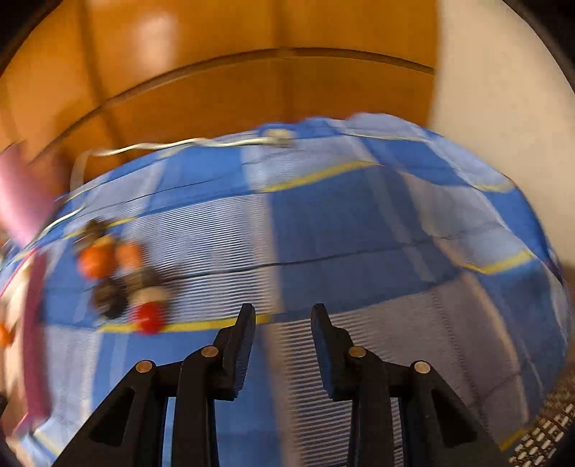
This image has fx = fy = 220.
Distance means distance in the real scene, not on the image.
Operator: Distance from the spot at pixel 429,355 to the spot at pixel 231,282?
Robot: 16.6 centimeters
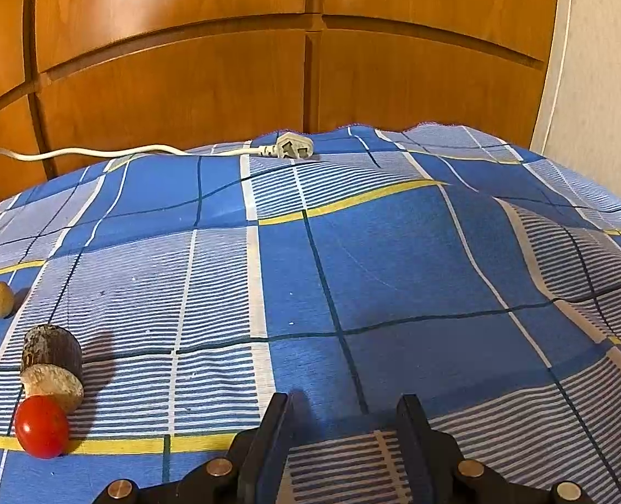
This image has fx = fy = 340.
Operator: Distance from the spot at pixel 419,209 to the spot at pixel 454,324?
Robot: 9.1 centimeters
